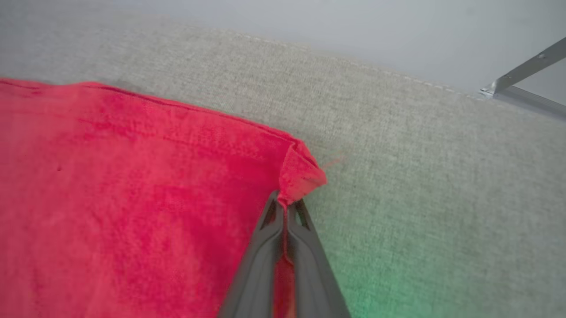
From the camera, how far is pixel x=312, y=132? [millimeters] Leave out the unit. 134
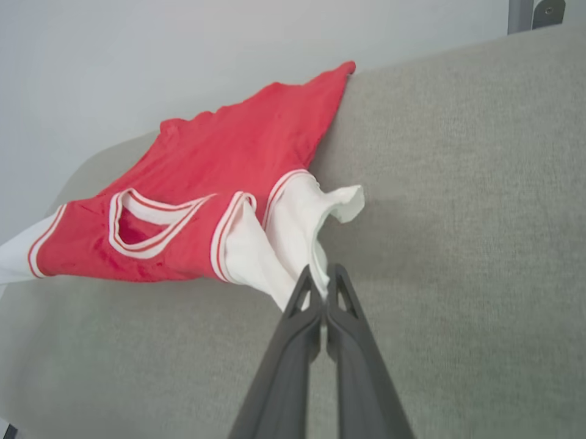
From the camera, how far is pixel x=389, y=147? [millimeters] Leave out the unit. 277
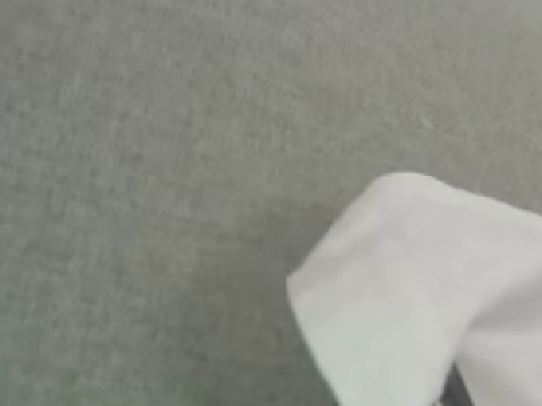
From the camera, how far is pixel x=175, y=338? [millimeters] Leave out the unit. 137
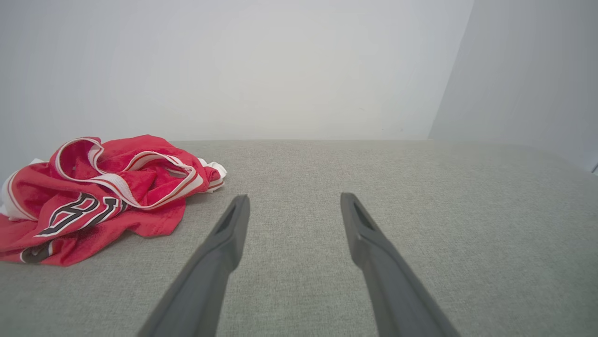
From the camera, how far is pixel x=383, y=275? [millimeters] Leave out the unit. 64
